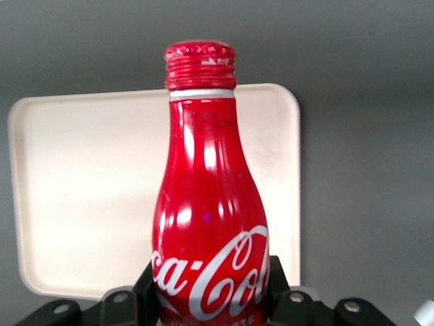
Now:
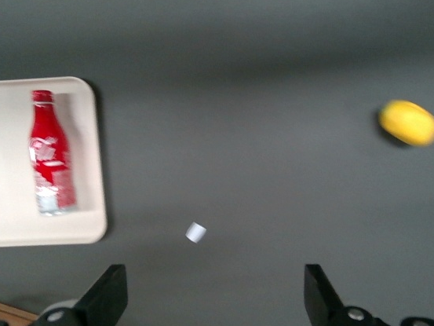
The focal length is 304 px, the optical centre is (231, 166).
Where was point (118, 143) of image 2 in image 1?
[327, 176]
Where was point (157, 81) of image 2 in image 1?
[395, 87]
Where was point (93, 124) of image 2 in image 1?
[293, 148]
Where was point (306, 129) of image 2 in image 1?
out of view
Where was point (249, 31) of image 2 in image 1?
out of view
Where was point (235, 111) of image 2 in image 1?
out of view
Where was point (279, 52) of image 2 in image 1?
out of view
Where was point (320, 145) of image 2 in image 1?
out of view
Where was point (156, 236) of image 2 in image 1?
hidden
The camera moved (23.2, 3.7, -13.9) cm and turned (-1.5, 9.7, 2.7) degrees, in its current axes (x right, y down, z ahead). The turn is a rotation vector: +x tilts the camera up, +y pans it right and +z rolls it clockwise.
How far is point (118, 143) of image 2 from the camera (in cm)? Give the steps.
Match in image 1: (327, 176)
Lens distortion: small
Without the rotation = (327, 176) rotated by (1.5, -9.7, -2.7) degrees = (273, 165)
Shift in x = 273 - 118 = 155 px
Pixels from centre = 273 - 231 = 42 px
Depth = (focal length · move right - pixels from centre · move ahead) / shift = (304 · 23.2 - 42 · (-13.9)) / 155 = (7052.8 - (-583.8)) / 155 = 7636.6 / 155 = 49.3 cm
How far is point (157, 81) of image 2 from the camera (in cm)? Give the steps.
Match in image 1: (395, 87)
Lens distortion: small
Without the rotation = (395, 87) rotated by (1.5, -9.7, -2.7) degrees = (331, 78)
Shift in x = 331 - 157 = 174 px
Pixels from centre = 331 - 231 = 100 px
Depth = (focal length · move right - pixels from centre · move ahead) / shift = (304 · 23.2 - 100 · (-13.9)) / 174 = (7052.8 - (-1390)) / 174 = 8442.8 / 174 = 48.5 cm
